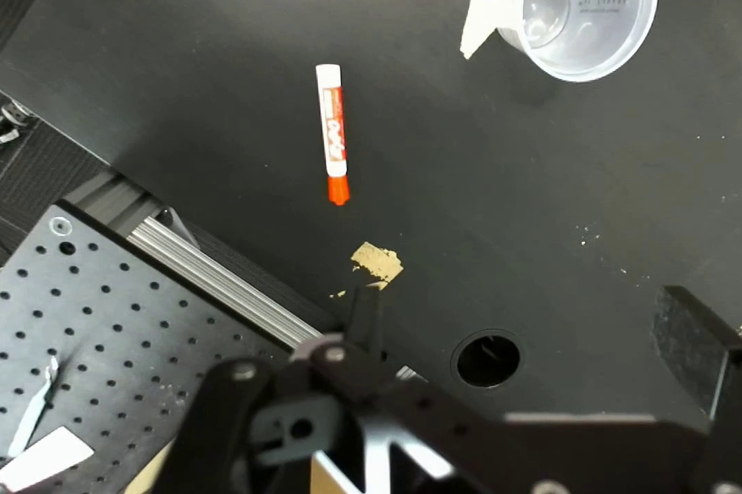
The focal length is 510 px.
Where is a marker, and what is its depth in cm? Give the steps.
Position in the image: (328, 70)
Opposite edges: (327, 64), (338, 205)
Size in pixels = sqrt((338 - 327)**2 + (205 - 64)**2) = 141 px
True size ~ 12.4 cm
Distance = focal length * true size / size in pixels = 510 * 12.4 / 141 = 44.9 cm
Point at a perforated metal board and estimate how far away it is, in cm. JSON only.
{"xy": [82, 301], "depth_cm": 38.8}
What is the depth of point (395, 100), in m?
0.449
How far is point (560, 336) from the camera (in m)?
0.592
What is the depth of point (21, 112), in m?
0.991
